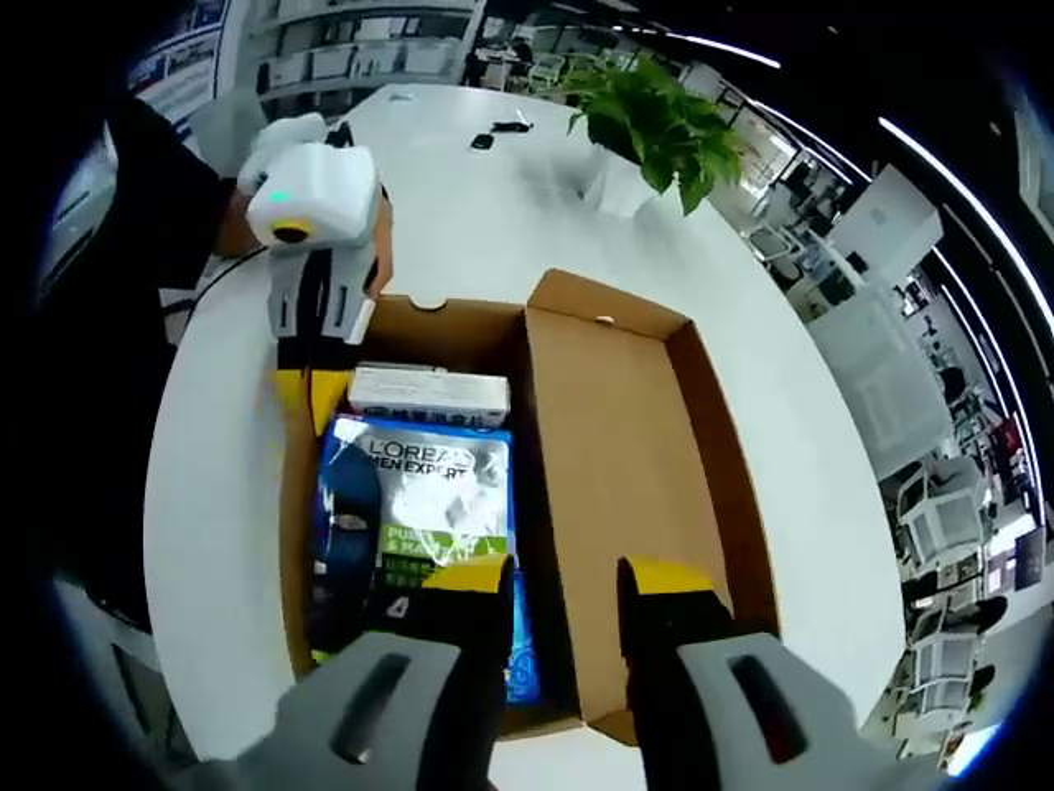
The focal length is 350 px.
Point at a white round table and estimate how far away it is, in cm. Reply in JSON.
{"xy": [494, 215], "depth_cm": 48.8}
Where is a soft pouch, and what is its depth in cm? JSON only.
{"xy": [420, 519], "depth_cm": 19.4}
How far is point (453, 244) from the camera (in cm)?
42.1
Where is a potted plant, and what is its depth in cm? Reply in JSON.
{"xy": [651, 116], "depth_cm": 40.6}
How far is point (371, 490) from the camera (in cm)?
19.2
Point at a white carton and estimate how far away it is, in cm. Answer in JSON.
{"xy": [429, 391], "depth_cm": 23.6}
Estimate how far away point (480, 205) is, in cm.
49.1
